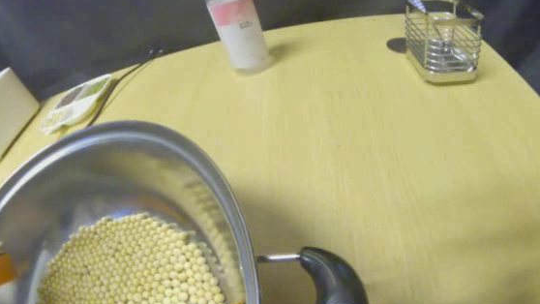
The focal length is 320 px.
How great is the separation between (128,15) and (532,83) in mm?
956

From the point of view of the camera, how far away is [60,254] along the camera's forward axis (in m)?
0.230

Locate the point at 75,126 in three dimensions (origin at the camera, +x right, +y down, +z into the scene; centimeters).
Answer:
(-36.8, -6.3, 50.9)

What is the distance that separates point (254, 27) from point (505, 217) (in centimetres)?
39.8

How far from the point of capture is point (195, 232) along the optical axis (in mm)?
217

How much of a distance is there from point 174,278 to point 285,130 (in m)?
0.214

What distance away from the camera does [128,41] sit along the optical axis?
0.611 metres

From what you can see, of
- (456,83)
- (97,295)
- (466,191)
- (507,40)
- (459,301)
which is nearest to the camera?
(459,301)

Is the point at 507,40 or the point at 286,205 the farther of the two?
the point at 507,40

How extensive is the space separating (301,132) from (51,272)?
306mm

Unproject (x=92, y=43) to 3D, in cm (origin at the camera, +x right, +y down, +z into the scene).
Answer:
(-41.8, -29.7, 60.6)

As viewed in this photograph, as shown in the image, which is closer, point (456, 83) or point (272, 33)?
point (456, 83)

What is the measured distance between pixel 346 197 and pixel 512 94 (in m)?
0.274

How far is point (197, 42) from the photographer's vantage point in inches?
24.27

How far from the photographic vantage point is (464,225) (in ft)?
0.691

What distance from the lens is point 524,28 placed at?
1.535ft

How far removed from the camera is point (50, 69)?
2.132 feet

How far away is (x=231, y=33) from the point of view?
0.404 metres

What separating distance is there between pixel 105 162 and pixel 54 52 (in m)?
0.646

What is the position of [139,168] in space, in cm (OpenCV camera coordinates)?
(-9.8, 1.3, 22.0)

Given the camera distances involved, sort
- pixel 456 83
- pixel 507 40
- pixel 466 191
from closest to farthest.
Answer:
pixel 466 191 < pixel 456 83 < pixel 507 40

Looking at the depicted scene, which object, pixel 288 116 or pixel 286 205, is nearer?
pixel 286 205

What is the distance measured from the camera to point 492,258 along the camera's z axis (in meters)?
0.182
